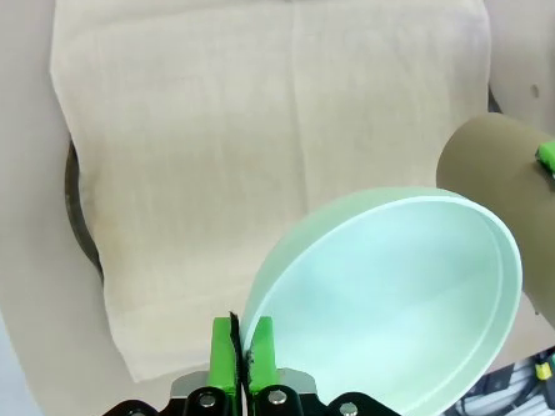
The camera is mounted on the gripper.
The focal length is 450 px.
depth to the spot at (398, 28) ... 404 mm
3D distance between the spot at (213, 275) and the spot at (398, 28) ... 295 mm
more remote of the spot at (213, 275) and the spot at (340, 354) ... The spot at (213, 275)
